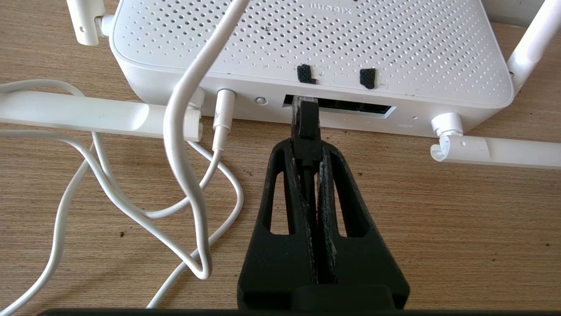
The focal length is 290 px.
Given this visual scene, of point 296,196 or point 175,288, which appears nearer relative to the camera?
point 296,196

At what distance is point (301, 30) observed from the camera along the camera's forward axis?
134mm

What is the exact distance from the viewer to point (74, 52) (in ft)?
0.51

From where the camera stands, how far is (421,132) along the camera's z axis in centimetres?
15.8

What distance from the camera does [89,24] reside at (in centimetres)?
13.0

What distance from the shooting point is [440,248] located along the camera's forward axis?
139mm

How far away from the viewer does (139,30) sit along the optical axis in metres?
0.12

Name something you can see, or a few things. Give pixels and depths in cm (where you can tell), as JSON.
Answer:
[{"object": "router", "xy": [315, 48], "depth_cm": 13.1}, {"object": "ethernet cable", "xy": [305, 127]}]

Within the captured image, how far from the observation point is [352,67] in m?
0.13

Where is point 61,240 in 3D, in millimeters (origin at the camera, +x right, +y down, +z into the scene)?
(-90, 32, 115)

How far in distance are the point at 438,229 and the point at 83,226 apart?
0.17 m

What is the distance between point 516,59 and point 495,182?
0.223ft

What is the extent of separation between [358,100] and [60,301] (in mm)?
150

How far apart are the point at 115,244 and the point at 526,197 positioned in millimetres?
209

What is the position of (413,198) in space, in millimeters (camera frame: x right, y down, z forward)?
(69, 19, 148)

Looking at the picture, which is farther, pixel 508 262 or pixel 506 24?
pixel 506 24

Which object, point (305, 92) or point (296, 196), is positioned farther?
point (305, 92)

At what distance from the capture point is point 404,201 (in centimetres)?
14.6
